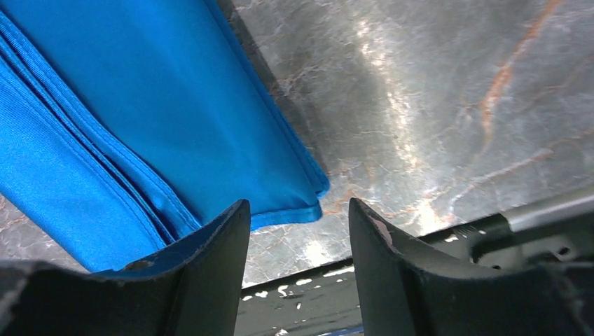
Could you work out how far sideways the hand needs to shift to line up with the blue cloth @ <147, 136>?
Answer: Left by 0.084 m
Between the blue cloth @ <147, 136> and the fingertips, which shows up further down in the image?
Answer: The fingertips
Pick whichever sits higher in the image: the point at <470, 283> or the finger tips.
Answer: The finger tips
